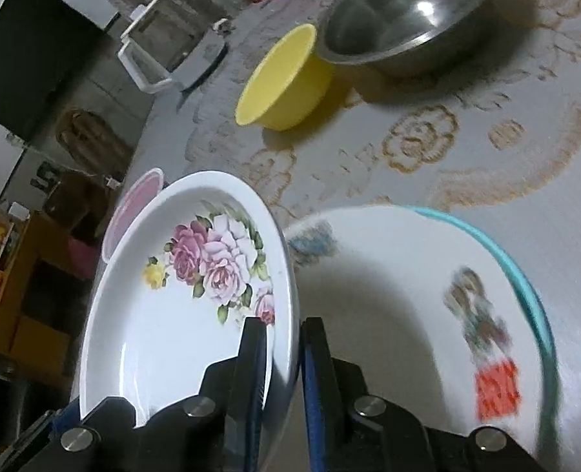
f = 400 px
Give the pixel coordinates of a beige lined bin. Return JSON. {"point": null}
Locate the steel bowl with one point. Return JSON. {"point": [413, 11]}
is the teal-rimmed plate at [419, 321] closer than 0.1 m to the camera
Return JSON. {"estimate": false}
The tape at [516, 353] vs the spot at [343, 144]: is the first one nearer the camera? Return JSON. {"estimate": null}
